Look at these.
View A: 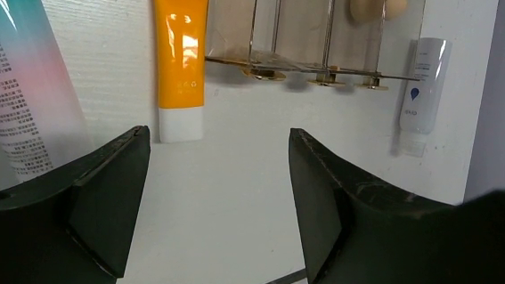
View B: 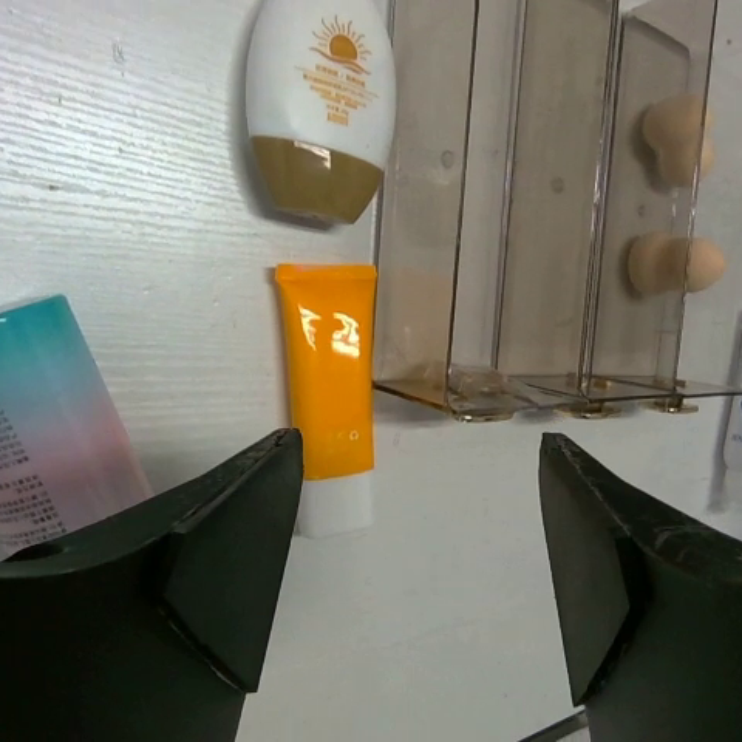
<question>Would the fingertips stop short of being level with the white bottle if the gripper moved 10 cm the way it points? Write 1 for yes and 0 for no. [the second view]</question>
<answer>1</answer>
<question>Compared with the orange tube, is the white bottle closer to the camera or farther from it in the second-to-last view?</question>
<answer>farther</answer>
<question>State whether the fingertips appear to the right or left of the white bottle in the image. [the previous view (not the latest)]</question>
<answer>left</answer>
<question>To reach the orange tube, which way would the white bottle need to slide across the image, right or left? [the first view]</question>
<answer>left</answer>
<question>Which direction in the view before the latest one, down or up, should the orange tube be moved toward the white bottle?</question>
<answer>down</answer>
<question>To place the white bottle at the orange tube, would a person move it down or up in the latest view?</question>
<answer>down</answer>
